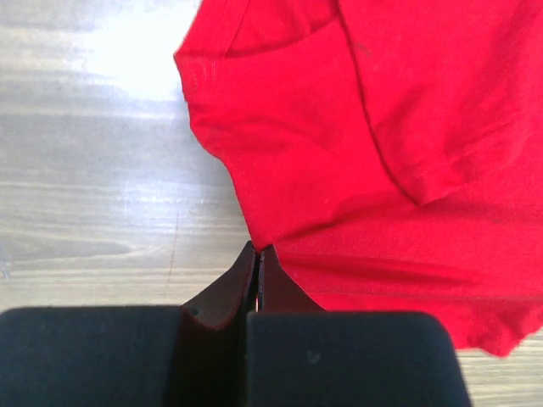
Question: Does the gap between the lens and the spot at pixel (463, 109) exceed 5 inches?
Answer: yes

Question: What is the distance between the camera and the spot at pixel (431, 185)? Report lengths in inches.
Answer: The camera is 7.9 inches from the spot at pixel (431, 185).

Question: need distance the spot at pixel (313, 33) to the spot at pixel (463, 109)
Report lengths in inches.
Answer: About 3.9 inches, straight-line.

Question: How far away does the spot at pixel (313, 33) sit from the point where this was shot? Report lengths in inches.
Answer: Close to 6.9 inches.

